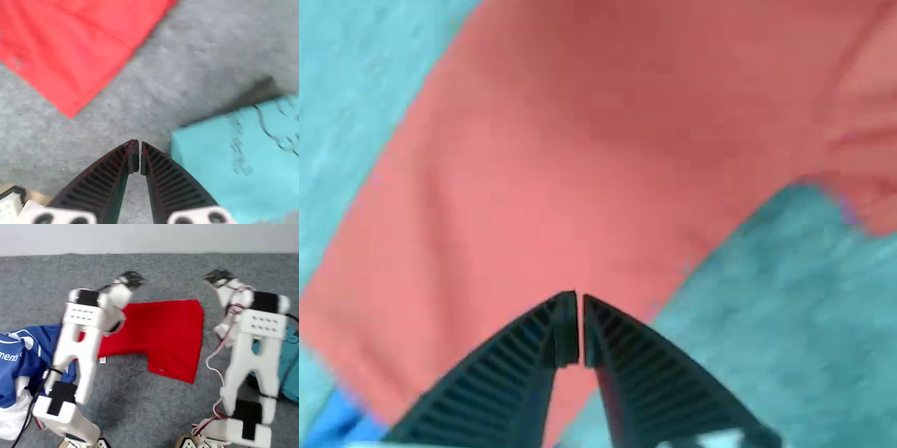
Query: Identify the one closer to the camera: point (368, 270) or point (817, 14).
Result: Point (817, 14)
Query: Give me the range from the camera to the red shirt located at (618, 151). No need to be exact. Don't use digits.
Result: Twenty-one centimetres
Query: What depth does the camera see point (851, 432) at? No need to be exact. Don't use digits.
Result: Twenty-one centimetres
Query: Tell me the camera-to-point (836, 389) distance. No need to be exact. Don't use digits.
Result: Twenty-one centimetres
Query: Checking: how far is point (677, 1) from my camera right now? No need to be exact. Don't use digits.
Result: Nineteen centimetres
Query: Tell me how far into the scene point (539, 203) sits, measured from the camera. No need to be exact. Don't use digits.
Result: Twenty-two centimetres
